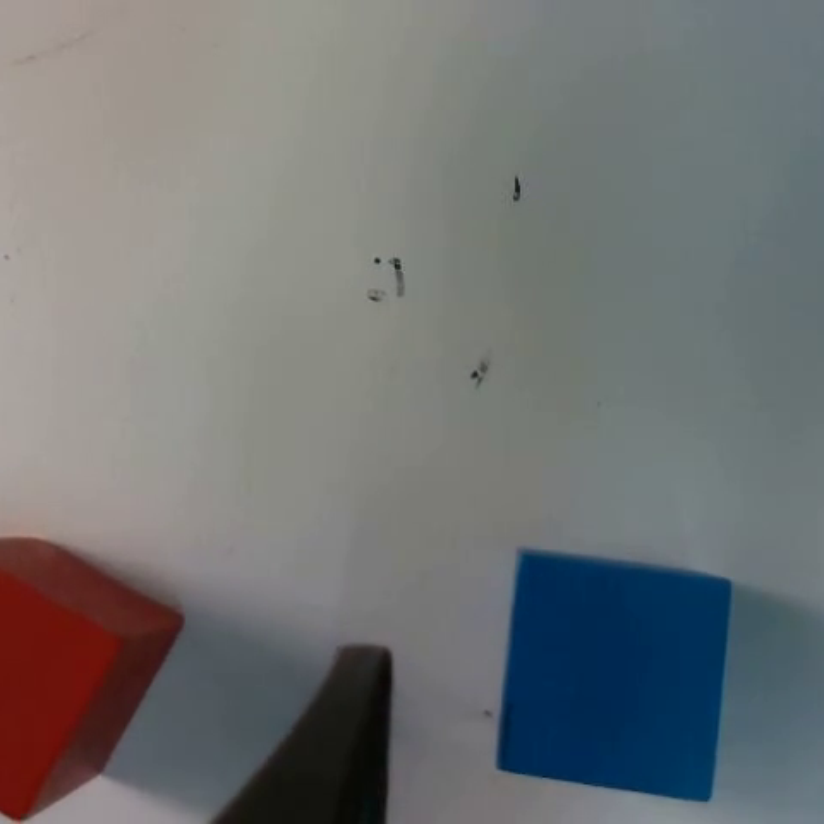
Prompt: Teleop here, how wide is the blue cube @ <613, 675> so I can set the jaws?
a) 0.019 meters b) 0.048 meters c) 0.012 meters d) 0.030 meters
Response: b

